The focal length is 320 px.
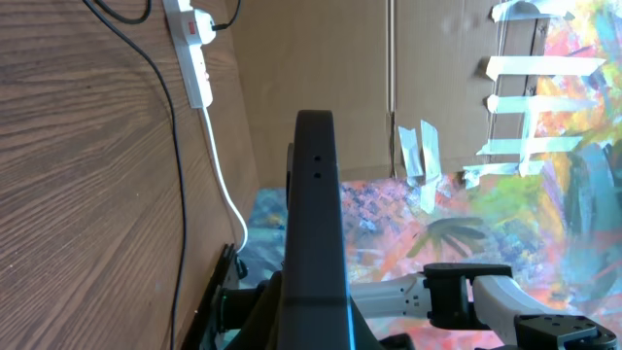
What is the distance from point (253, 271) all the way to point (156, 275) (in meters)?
0.816

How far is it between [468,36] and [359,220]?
0.663m

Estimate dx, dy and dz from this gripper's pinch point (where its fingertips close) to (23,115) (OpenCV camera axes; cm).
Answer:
(-21.6, -7.9, 14.0)

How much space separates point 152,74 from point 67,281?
28.0cm

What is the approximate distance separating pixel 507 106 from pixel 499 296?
2.544 ft

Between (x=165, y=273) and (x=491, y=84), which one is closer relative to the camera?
(x=165, y=273)

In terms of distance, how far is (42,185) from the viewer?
0.806ft

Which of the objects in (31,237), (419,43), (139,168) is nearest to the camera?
(31,237)

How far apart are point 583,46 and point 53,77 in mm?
1210

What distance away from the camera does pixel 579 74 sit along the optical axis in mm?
924

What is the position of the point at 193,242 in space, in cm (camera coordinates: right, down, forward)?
(-19.0, 10.8, 50.8)

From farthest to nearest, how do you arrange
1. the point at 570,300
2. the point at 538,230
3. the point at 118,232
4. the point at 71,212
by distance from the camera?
the point at 570,300 → the point at 538,230 → the point at 118,232 → the point at 71,212

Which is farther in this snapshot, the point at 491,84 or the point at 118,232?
the point at 491,84

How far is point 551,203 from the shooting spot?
1.098m

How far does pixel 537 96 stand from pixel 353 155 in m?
0.583

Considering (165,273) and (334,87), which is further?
(334,87)

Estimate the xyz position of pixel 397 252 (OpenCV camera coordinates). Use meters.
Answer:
(0.327, 0.291, 1.196)

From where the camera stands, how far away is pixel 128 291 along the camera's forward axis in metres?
0.337

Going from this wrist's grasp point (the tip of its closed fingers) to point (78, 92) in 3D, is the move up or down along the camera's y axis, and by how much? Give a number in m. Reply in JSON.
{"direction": "up", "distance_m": 0.111}

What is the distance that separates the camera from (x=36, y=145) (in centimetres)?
24.4

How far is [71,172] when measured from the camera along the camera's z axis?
0.902 feet

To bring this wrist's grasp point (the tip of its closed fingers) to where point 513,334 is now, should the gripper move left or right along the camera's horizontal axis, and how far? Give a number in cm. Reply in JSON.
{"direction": "right", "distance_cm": 21.0}

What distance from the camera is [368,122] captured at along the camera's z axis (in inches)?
38.44

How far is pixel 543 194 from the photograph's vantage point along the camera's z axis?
1085 millimetres

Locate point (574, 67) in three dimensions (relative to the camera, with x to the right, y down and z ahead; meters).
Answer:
(0.771, -0.316, 0.916)

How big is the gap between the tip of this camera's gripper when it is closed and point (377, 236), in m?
1.114

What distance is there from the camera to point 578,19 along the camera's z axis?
2.832 feet
